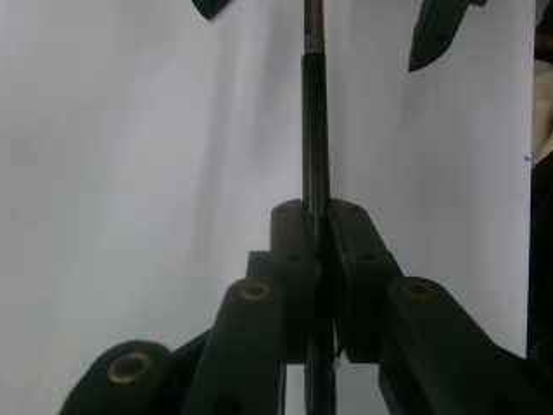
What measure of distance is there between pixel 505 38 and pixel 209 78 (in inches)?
6.05

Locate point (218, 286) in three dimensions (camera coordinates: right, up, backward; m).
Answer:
(-0.024, -0.033, -0.155)

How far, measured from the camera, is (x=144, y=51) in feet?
0.60

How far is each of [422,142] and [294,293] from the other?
5.00 inches

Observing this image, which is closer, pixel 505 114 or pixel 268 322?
pixel 268 322

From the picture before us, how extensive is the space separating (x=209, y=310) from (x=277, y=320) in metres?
0.10

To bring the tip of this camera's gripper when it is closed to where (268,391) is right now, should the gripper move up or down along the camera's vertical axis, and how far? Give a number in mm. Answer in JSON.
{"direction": "down", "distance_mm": 17}

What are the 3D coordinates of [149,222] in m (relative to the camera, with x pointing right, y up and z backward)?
(-0.054, -0.006, -0.161)

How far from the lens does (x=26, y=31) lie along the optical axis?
18.3 centimetres

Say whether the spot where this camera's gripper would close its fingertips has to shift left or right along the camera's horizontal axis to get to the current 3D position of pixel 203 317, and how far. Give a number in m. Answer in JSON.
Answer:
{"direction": "left", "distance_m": 0.041}

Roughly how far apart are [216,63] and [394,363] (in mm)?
159

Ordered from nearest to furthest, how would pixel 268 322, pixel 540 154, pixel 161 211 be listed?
pixel 268 322 < pixel 161 211 < pixel 540 154

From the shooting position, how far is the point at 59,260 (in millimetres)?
155

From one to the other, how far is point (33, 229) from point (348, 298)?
0.14m

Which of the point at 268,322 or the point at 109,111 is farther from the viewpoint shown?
the point at 109,111

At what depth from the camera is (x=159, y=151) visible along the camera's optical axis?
16.9cm

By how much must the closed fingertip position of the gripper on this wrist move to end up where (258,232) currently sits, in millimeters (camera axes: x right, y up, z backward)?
(-19, -3, -49)

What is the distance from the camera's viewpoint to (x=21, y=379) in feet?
0.47

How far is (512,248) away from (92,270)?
0.592 feet

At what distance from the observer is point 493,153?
175mm

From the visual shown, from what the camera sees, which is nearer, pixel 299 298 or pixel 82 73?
pixel 299 298

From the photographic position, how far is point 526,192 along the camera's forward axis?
170mm

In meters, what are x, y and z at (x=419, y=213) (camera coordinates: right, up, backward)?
(0.064, -0.003, -0.166)

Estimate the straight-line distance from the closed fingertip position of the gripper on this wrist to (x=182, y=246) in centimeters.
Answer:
6.9

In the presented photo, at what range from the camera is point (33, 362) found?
145 mm

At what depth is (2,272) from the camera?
153mm

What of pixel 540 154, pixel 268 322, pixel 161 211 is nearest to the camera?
pixel 268 322
